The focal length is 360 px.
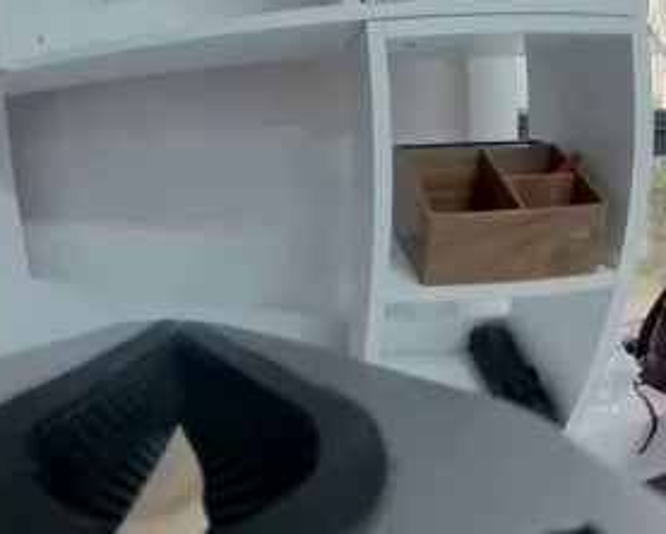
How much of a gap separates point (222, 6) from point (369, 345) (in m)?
0.52

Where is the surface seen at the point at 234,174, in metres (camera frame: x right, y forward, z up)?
(-0.170, 0.619, 0.160)

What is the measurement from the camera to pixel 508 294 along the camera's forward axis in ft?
1.25

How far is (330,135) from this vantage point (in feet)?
1.98

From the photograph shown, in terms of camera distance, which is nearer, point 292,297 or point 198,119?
point 198,119

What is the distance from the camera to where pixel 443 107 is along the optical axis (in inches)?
23.42

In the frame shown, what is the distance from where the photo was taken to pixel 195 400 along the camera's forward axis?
0.10 m

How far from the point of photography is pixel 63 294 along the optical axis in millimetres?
686

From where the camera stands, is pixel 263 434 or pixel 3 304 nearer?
pixel 263 434

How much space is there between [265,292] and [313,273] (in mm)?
102

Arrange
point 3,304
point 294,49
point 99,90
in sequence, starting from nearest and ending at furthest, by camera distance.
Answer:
point 294,49 → point 99,90 → point 3,304

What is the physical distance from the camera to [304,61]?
54.1cm

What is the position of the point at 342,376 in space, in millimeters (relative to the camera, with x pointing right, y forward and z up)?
(3, 91, -25)

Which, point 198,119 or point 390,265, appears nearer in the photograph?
point 390,265

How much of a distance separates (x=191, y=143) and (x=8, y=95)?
0.45 meters

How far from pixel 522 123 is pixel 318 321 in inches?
19.14

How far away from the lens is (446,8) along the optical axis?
0.27m

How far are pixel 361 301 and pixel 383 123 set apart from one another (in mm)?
212

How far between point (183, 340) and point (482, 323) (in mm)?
660

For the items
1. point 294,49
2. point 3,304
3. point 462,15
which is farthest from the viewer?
point 3,304

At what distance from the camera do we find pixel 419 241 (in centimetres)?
38.3

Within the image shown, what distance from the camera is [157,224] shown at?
655 millimetres

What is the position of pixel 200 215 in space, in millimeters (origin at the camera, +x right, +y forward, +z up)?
(-242, 650, 89)
